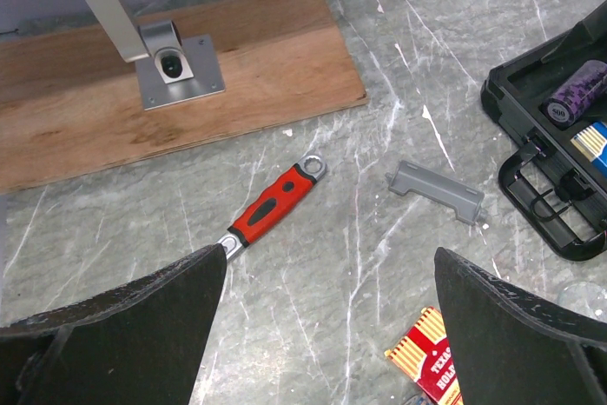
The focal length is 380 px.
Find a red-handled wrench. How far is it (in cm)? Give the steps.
Location: (281, 195)
Edges: (260, 195), (282, 217)
Span in pixels = sqrt((282 - 260)^2 + (217 - 195)^2) = 31 px
True span: about 3.5 cm
Depth = focal length * true span / span in pixels = 380 * 3.5 / 31 = 42.9 cm
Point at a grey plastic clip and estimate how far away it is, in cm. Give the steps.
Location: (414, 178)
Edges: (395, 173), (482, 211)
Span in pixels = sqrt((482 - 395)^2 + (211 - 173)^2) = 95 px
True span: about 10.8 cm
Depth = focal length * true span / span in pixels = 380 * 10.8 / 95 = 43.2 cm
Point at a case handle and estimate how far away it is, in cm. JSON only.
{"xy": [576, 249], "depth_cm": 39.7}
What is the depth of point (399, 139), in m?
0.466
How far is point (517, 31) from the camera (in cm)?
54.6
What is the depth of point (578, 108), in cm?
41.0
